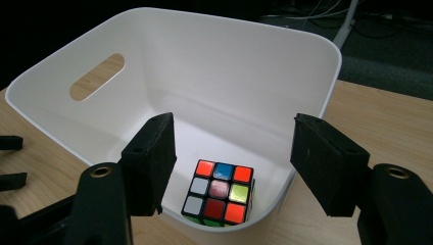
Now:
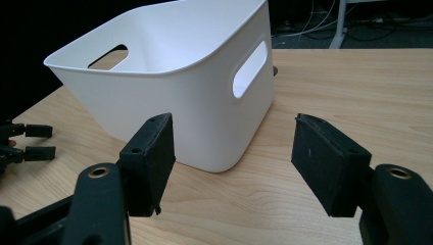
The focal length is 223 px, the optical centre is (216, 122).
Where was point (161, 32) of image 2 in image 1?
[170, 43]
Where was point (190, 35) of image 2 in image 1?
[208, 57]
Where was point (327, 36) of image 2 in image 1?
[333, 25]
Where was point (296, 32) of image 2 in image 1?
[302, 15]
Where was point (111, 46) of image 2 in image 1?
[104, 57]
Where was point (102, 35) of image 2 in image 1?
[91, 43]
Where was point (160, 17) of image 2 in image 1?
[171, 27]
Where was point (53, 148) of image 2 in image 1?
[24, 174]
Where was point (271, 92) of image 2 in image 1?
hidden
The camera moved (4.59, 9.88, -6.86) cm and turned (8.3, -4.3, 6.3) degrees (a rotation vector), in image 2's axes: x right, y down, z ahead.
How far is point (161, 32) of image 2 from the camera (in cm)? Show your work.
Match in image 1: (170, 43)
Lens distortion: small
Without the rotation = (170, 43) rotated by (-8.3, 4.3, -6.3) degrees = (182, 83)
Disparity in y = 83 - 32 = 51 px
Pixels from centre = 83 - 122 = -39 px
Depth = (focal length · move down - pixels from centre · move ahead) / disparity = (223 · 9.88 - (-39) · (-6.86)) / 51 = (2203.24 - 267.54) / 51 = 1935.7 / 51 = 38.0 cm
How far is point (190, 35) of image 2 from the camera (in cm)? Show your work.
Match in image 1: (208, 57)
Lens distortion: small
Without the rotation = (208, 57) rotated by (-8.3, 4.3, -6.3) degrees = (220, 91)
Disparity in y = 91 - 35 = 56 px
Pixels from centre = 91 - 122 = -31 px
Depth = (focal length · move down - pixels from centre · move ahead) / disparity = (223 · 9.88 - (-31) · (-6.86)) / 56 = (2203.24 - 212.66) / 56 = 1990.58 / 56 = 35.5 cm
